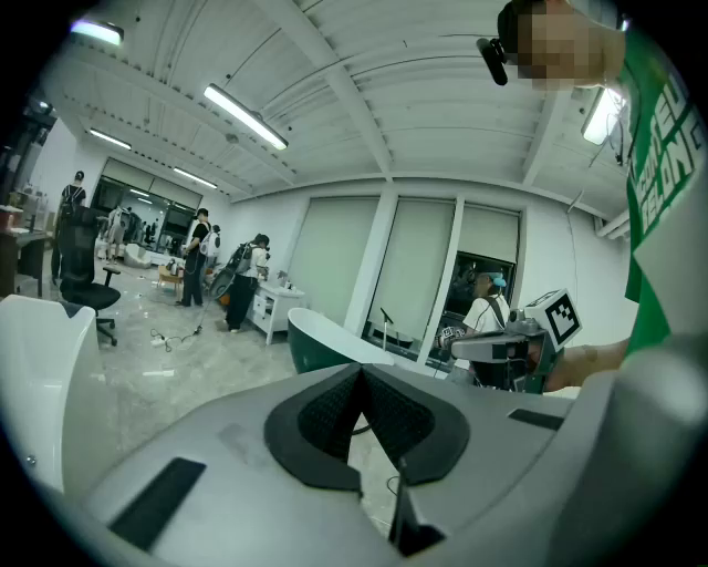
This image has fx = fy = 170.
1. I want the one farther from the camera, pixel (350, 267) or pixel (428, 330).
pixel (350, 267)
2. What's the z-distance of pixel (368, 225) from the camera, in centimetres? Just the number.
240
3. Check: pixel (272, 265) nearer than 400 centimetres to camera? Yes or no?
Yes
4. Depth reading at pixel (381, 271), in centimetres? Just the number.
224
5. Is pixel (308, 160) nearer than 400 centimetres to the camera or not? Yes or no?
Yes
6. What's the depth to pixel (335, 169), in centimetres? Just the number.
241
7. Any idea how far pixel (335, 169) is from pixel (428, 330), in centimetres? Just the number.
272
